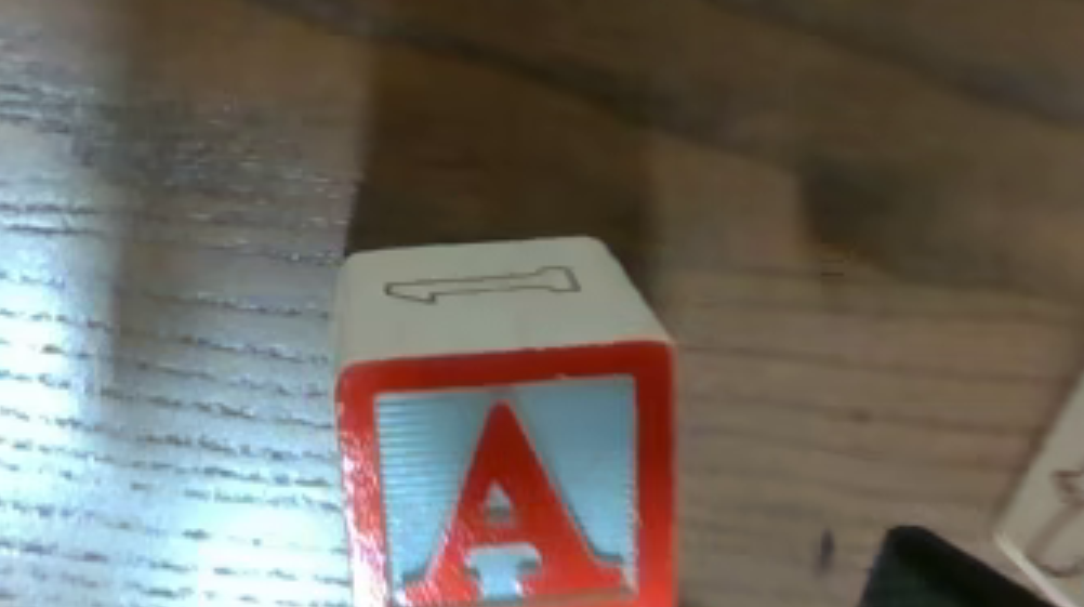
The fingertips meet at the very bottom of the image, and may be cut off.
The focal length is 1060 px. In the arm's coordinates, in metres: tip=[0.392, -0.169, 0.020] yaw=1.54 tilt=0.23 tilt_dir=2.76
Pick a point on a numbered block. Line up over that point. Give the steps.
Numbered block: pixel (504, 348)
Going straight down, the gripper lands at: (404, 578)
Offset right in the image ≈ 0.008 m
Offset up in the image ≈ 0.022 m
Image right, in the arm's axes = (cos(yaw), sin(yaw)) = (cos(1.54), sin(1.54)) = (0.031, 1.000)
Image up, in the arm's axes = (-sin(yaw), cos(yaw)) = (-1.000, 0.031)
Move = offset right * image right + offset up * image up = 0.008 * (0.031, 1.000) + 0.022 * (-1.000, 0.031) = (-0.022, 0.009) m
Goal = tip + move = (0.392, -0.169) + (-0.022, 0.009) = (0.370, -0.160) m
Distance to move = sqrt((-0.022)^2 + 0.009^2) = 0.024 m
Lined up before the move (within 0.02 m)? 0.024 >= 0.02, so no
